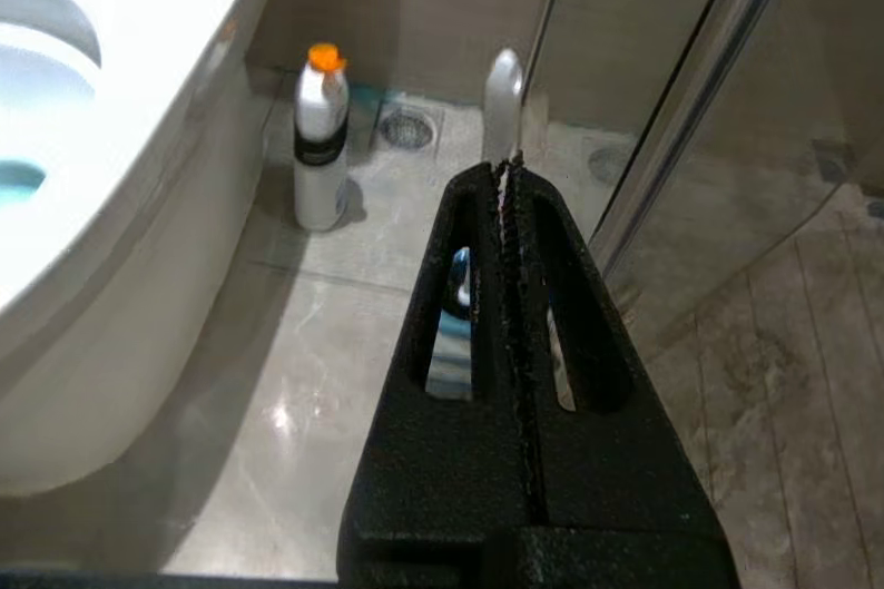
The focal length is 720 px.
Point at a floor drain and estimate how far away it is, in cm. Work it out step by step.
Location: (406, 129)
Opposite edges: (379, 129), (433, 129)
Size in pixels = 433 - 379 = 54 px
Real size ≈ 8.2 cm
Depth = focal length × real size / size in pixels = 720 × 8.2 / 54 = 109.3 cm
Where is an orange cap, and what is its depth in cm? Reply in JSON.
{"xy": [327, 62], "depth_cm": 74.4}
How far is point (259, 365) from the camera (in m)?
0.82
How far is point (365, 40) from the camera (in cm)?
105.8
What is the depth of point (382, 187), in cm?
100.7
